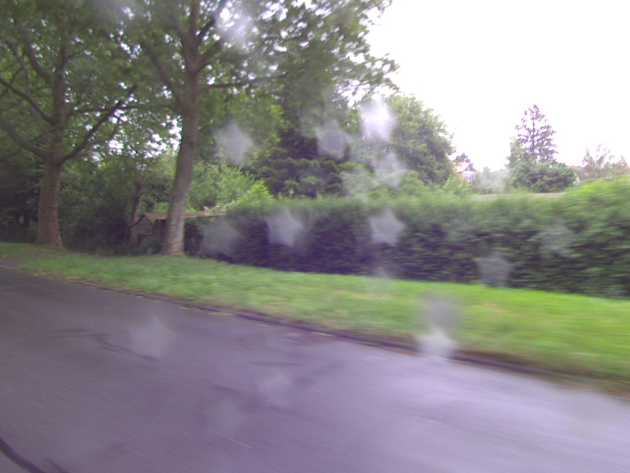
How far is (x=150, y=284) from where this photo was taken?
459 inches

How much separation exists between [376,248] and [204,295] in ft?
27.5

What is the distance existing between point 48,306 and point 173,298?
2.06 metres

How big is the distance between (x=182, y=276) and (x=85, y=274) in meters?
3.79

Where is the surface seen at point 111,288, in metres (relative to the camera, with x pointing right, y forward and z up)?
(-4.30, 12.42, -1.06)

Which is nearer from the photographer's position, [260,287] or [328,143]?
[260,287]

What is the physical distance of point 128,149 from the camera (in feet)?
141

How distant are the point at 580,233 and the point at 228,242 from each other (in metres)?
15.3

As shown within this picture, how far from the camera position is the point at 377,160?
236 ft

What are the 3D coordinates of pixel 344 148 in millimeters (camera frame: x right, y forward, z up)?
(2792, 49181, 7734)

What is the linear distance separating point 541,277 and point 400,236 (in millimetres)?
4599

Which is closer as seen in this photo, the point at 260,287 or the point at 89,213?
the point at 260,287

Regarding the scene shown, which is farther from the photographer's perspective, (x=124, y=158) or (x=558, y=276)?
(x=124, y=158)

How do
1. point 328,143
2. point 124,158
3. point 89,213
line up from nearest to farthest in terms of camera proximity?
point 89,213 < point 124,158 < point 328,143

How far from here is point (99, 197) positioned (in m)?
40.8

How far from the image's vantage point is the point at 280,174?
147 feet

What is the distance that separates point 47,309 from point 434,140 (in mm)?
71627

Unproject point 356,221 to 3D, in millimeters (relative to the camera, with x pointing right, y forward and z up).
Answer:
(1433, 18221, 486)

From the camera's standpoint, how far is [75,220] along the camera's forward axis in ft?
137

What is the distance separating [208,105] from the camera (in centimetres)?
2449

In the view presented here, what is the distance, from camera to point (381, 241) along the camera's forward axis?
17032 mm

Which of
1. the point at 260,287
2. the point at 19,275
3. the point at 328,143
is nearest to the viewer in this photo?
the point at 260,287

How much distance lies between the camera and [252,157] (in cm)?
2605
